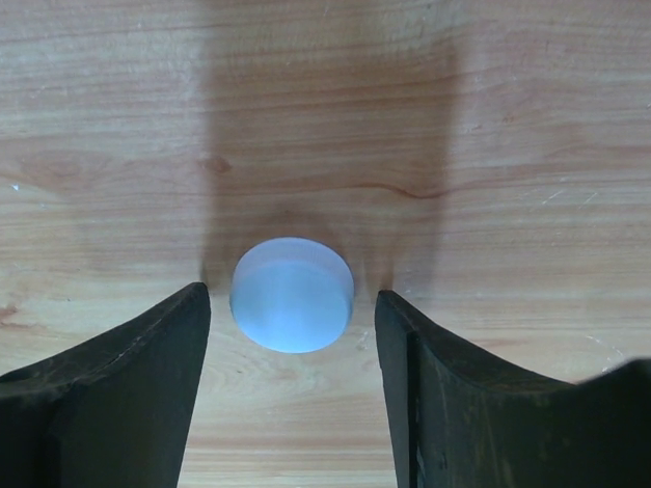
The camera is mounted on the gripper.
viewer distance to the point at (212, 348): 16.8 cm
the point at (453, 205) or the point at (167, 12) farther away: the point at (453, 205)
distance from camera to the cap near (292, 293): 13.4 cm
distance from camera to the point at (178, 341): 11.3 cm
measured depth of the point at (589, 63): 10.8 cm
